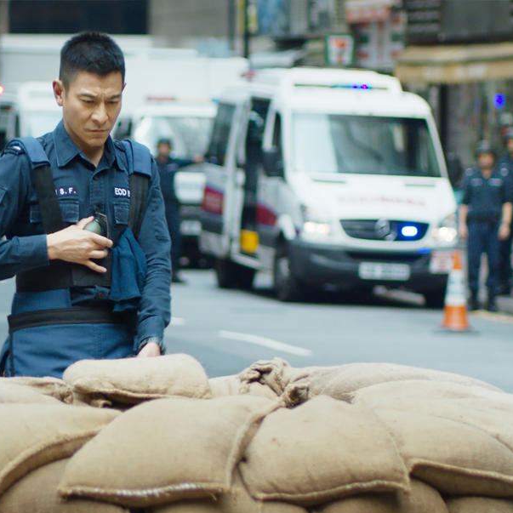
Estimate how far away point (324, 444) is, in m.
6.559
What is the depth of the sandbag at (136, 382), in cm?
733.1
